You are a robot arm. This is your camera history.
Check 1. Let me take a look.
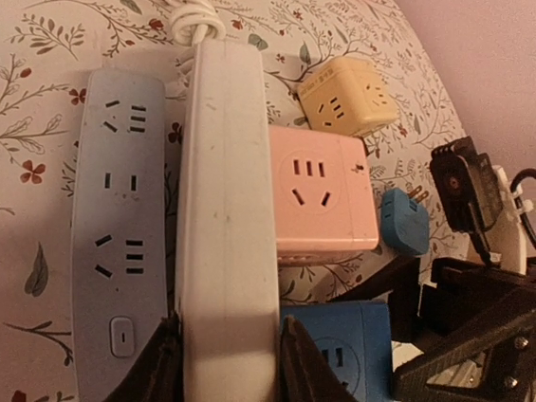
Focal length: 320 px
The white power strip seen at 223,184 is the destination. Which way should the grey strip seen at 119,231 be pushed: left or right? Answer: right
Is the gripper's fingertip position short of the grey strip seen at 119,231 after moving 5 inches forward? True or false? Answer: false
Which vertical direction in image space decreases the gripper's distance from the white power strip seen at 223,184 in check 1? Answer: up
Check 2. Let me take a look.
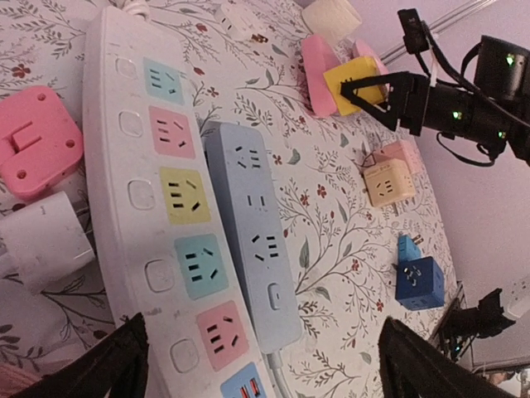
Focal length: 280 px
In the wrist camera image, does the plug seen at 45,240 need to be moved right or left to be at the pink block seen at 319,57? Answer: right
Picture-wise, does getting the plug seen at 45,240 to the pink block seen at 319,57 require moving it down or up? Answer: up
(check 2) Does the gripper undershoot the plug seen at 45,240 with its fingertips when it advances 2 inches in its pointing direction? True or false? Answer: false
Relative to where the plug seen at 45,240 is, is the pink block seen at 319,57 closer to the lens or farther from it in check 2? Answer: farther
